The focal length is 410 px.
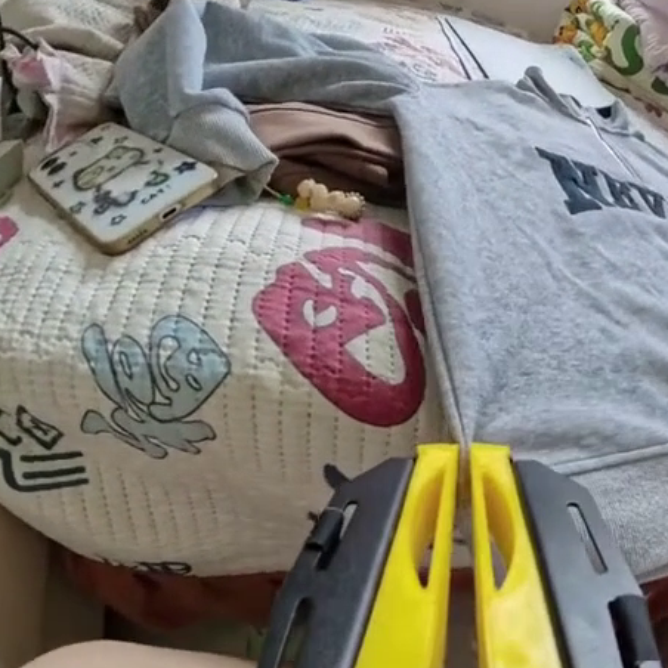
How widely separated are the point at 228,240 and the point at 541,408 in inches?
9.92

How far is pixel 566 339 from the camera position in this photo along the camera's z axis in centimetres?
28.2

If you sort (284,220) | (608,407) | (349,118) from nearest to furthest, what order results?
(608,407) → (284,220) → (349,118)

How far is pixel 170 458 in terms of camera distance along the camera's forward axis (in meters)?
0.283

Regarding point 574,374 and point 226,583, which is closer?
point 574,374

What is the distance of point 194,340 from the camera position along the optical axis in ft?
0.848

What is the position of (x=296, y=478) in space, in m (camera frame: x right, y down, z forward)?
(-0.028, 0.094, 0.271)

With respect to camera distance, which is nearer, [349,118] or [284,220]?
[284,220]

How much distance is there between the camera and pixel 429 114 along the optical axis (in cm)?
45.6

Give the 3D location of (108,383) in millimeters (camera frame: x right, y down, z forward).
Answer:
(-143, 23, 249)

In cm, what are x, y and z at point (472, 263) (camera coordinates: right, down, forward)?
(10.2, -5.7, 30.9)

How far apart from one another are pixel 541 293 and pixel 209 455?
0.932 feet

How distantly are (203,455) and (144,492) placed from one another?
0.256 ft

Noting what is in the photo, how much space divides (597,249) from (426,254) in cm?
22.5

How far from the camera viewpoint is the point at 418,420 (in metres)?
0.259

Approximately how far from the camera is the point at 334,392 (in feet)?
0.842

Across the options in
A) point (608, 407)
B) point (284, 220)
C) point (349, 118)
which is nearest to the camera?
point (608, 407)

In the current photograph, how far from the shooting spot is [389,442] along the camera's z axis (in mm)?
260

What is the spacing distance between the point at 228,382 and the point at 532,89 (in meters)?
0.794

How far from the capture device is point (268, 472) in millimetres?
270

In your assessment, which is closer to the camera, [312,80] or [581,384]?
[581,384]

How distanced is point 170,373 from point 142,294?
0.062 meters

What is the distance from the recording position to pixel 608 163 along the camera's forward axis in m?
0.554
